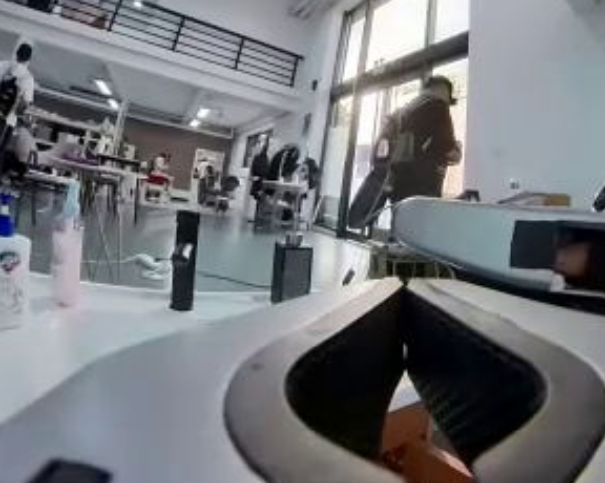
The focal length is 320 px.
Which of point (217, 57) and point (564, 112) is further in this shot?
point (217, 57)

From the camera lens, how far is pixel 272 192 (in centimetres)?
512.3

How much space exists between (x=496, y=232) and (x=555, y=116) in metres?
2.557

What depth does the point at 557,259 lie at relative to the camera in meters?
0.102

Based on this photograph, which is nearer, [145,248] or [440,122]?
[440,122]

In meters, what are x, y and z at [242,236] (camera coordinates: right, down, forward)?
(-0.755, -0.054, 4.277)

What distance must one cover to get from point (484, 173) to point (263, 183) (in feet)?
11.480

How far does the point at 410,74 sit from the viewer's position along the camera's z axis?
3.577 metres

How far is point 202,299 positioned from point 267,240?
354.3 cm

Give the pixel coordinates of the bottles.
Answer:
(3, 274)

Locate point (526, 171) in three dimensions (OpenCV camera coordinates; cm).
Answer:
(172.6, -45.2, 205.5)

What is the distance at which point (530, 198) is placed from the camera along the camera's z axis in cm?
166.3

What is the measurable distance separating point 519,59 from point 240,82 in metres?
5.140

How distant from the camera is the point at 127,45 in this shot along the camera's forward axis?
490.3 cm

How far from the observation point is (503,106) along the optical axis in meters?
2.155

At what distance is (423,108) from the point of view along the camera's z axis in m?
1.774

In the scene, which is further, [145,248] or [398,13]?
[398,13]

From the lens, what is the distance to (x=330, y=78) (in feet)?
17.741
